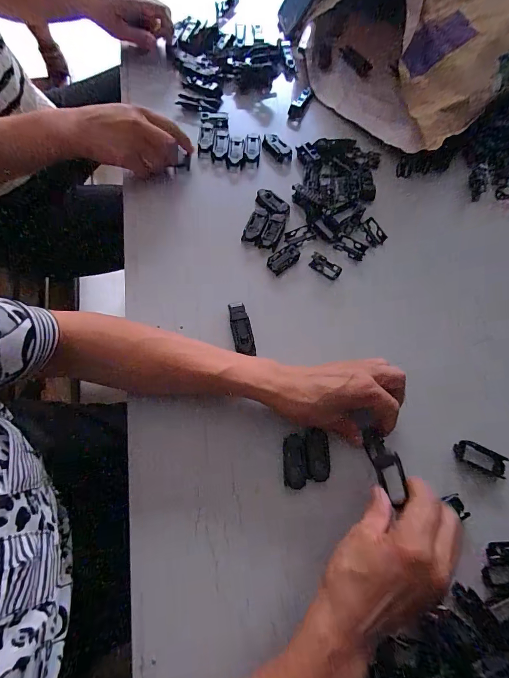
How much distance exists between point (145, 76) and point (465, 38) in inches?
19.00

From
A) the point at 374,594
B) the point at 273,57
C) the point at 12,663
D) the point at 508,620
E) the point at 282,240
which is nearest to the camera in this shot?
the point at 12,663

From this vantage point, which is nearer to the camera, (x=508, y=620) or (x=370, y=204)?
(x=508, y=620)

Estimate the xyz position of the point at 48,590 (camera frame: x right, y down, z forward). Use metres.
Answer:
(-0.141, 0.172, 0.227)

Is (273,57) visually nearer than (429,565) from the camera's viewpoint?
No

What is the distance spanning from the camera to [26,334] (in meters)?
0.267

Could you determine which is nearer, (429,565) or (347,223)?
(429,565)

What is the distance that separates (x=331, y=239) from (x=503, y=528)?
0.365 metres

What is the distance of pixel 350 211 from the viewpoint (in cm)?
44.7

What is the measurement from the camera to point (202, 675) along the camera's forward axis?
1.055 ft

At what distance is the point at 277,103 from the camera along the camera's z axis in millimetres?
527

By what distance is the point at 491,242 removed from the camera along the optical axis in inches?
17.27

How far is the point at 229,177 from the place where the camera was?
1.546 feet

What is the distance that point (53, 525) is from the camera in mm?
252

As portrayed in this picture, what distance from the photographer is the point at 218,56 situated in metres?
0.526

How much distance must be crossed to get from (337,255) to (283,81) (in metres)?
0.335

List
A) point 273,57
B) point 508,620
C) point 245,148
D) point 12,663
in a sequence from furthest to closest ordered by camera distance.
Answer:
point 273,57
point 245,148
point 508,620
point 12,663

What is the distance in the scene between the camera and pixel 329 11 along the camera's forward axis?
0.524m

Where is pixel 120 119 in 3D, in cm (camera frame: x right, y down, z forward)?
(-16.0, -26.3, 39.8)

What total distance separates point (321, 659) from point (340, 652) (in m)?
0.014

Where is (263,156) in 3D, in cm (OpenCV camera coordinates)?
(1.2, -26.2, 47.8)

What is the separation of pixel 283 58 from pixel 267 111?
0.098 m

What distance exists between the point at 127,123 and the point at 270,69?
28.0cm
